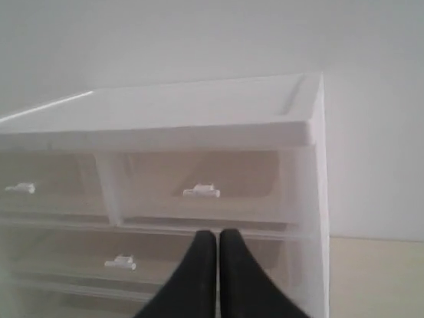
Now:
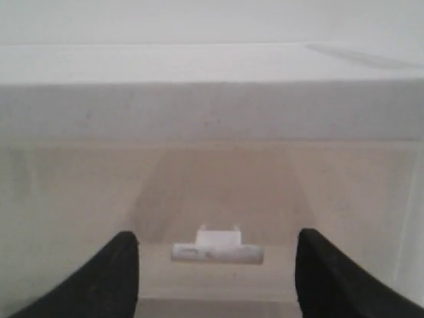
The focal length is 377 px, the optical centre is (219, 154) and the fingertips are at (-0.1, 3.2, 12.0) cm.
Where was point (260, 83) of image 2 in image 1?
[206, 124]
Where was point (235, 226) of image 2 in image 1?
[211, 182]
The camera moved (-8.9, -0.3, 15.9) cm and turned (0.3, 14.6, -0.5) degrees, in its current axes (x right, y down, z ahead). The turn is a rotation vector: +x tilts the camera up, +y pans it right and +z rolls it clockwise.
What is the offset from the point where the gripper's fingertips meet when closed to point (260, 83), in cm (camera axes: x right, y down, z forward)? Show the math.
In image 1: (206, 124)
Lens distortion: small
Corrected for the turn = (206, 124) rotated by (-0.3, -14.6, 0.5) degrees = (107, 124)
Disparity in x = 107 − 260 = -153 px
Pixels from centre = 107 − 219 = -112 px
Depth = (focal length × move right − pixels from centre × move ahead) / disparity = (377 × (-8.9) − (-112) × 15.9) / (-153) = (-3355.3 − (-1780.8)) / (-153) = -1574.5 / (-153) = 10.3 cm
Right of the camera = (x − centre x) × depth / focal length = (260 − 219) × 10.3 / 377 = 1.1 cm
Down from the camera = (y − centre y) × depth / focal length = (83 − 154) × 10.3 / 377 = -1.9 cm
Offset = (right, down, depth) − fingertips = (1.1, -1.9, 10.3) − (-0.1, 3.2, 12.0) = (1.2, -5.1, -1.7) cm
Would closing now pinch that exact spot? no
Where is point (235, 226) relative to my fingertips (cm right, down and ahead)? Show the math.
In image 1: (211, 182)
Lens distortion: small
Corrected for the turn = (211, 182) rotated by (-0.3, -14.6, 0.5) degrees = (112, 185)
Disparity in x = 112 − 235 = -123 px
Pixels from centre = 112 − 219 = -107 px
Depth = (focal length × move right − pixels from centre × move ahead) / disparity = (377 × (-8.9) − (-107) × 15.9) / (-123) = (-3355.3 − (-1701.3)) / (-123) = -1654 / (-123) = 13.4 cm
Right of the camera = (x − centre x) × depth / focal length = (235 − 219) × 13.4 / 377 = 0.6 cm
Down from the camera = (y − centre y) × depth / focal length = (226 − 154) × 13.4 / 377 = 2.6 cm
Offset = (right, down, depth) − fingertips = (0.6, 2.6, 13.4) − (-0.1, 3.2, 12.0) = (0.7, -0.6, 1.4) cm
Would closing now pinch that exact spot? no
